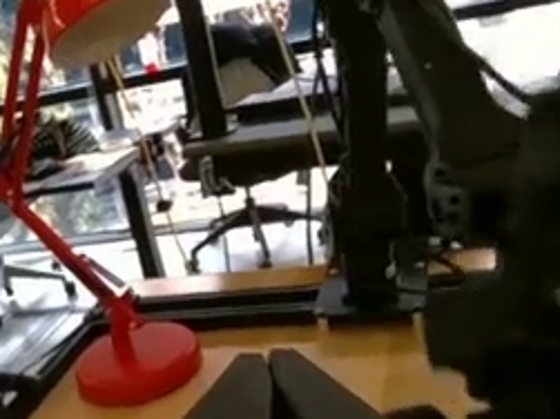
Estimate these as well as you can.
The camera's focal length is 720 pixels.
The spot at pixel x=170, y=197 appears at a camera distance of 9.8 feet.
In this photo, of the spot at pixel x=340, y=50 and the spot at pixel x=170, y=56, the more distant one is the spot at pixel x=170, y=56.
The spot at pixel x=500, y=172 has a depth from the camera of 1.5 feet.
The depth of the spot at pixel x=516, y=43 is 11.4 feet.
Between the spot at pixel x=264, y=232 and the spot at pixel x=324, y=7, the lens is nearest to the spot at pixel x=324, y=7.
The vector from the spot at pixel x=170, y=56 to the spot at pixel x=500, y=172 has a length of 10.8 feet.
